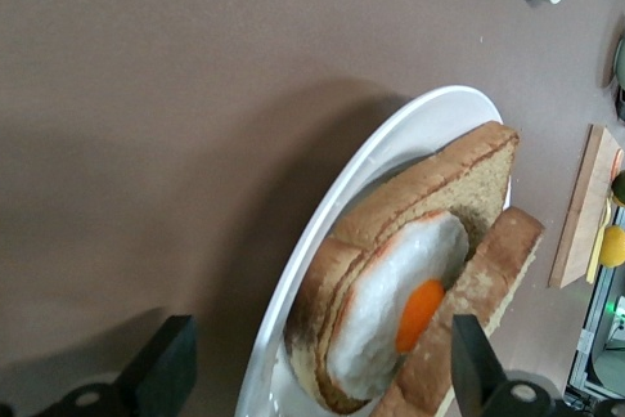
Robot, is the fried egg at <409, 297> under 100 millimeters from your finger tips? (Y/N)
Y
